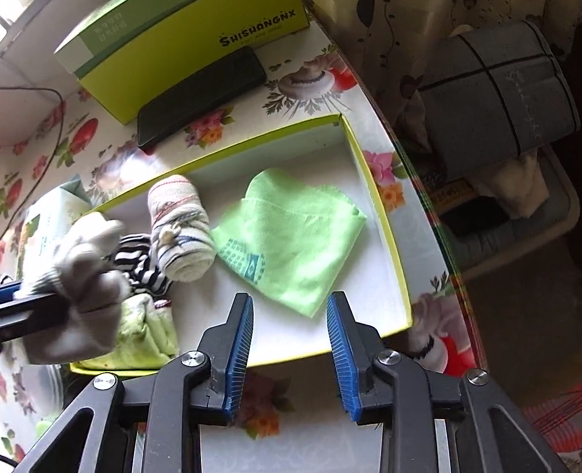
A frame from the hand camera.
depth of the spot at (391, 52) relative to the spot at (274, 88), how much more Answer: 5.1 cm
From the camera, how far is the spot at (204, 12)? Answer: 24.0 cm
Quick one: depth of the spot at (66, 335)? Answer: 11.6 cm
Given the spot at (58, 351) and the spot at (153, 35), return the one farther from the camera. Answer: the spot at (153, 35)
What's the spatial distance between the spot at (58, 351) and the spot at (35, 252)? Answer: 16.6 cm
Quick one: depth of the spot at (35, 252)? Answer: 21.2 cm
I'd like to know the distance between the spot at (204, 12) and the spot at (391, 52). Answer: 24.2 cm
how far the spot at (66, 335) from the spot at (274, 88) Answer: 27.3 cm
